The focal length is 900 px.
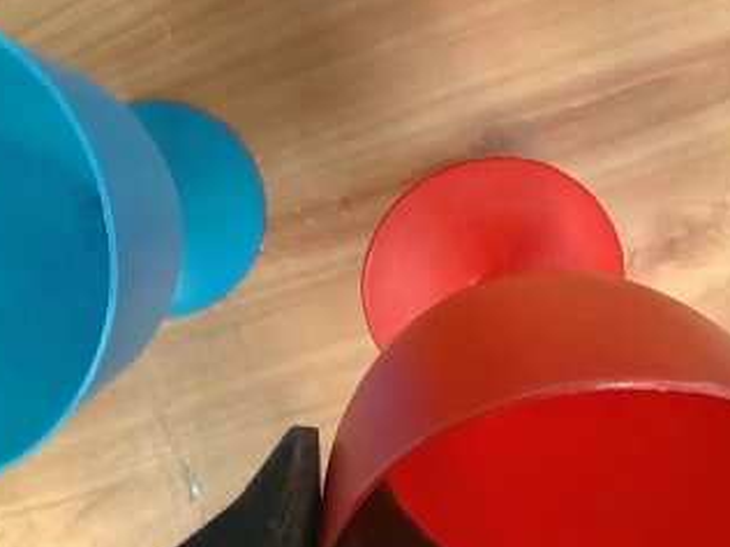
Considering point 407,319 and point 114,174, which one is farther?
point 407,319

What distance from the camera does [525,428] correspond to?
0.533 ft

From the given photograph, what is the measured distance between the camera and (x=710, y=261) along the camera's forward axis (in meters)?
0.312

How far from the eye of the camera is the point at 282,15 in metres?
0.308

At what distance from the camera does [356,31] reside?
0.308 m

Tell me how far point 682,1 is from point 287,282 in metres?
0.163

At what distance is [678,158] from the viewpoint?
308 millimetres

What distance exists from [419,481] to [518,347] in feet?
0.192

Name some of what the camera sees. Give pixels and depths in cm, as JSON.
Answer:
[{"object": "red bowl", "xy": [652, 483], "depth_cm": 15.2}]

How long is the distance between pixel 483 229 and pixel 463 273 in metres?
0.013

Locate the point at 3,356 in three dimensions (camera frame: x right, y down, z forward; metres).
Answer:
(-0.084, 0.020, 0.209)

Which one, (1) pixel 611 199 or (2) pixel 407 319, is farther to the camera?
(1) pixel 611 199

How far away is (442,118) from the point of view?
1.017ft

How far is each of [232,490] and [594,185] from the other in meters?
0.169

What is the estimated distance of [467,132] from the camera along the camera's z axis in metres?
0.310

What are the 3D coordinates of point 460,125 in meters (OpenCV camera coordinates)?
(0.033, -0.050, 0.310)

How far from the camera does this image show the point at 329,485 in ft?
0.393

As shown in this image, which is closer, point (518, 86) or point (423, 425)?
point (423, 425)
